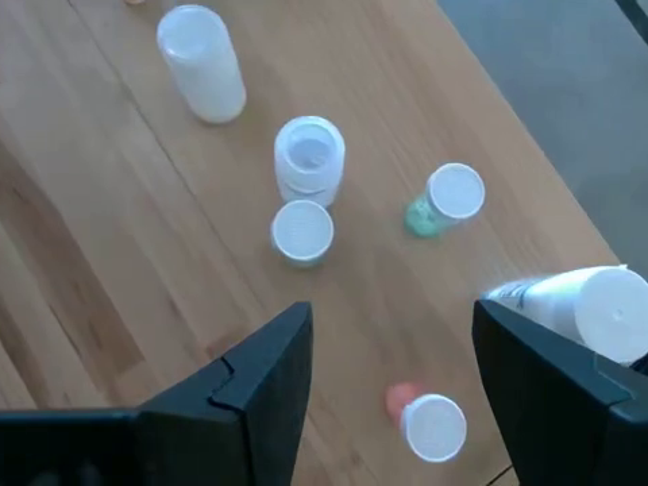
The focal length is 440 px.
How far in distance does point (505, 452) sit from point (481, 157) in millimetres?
174

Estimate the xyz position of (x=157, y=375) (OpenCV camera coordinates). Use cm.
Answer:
(-13.8, 11.1, 37.5)

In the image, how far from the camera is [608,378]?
62mm

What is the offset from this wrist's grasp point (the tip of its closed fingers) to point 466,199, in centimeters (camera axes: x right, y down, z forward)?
(4.6, -3.9, 8.6)

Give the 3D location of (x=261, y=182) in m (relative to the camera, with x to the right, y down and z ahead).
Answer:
(-0.035, -0.034, 0.254)

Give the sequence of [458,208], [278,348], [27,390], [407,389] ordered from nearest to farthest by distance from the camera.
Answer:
1. [278,348]
2. [458,208]
3. [407,389]
4. [27,390]

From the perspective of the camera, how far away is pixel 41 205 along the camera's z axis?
39.3 centimetres

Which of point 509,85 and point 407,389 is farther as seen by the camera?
point 509,85

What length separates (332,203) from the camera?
0.837 ft

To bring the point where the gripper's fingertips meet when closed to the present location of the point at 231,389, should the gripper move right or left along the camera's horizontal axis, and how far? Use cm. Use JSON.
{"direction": "left", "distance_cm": 3.3}

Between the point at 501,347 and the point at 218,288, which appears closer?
the point at 501,347

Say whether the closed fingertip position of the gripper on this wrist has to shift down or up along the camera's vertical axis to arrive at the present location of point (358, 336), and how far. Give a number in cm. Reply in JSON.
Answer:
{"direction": "down", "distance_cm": 3.4}

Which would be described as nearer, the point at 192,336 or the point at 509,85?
the point at 192,336

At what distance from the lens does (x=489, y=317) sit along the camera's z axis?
0.092 metres

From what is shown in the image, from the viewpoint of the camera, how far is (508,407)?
0.084 metres

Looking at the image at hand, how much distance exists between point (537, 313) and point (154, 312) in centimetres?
31.0

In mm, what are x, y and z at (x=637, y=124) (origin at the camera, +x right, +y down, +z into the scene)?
(1012, -381, 1321)

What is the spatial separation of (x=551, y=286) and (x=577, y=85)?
4.721ft

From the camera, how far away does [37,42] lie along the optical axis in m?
0.416

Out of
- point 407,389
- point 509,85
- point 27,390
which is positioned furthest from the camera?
point 509,85

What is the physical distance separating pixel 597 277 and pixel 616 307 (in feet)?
0.046

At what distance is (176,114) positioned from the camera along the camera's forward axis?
0.258m

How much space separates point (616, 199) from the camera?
4.190ft

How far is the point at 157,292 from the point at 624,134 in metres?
1.491

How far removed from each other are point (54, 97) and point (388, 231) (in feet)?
1.119

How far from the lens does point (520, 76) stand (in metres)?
1.320

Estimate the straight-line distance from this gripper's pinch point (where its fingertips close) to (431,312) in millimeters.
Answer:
149
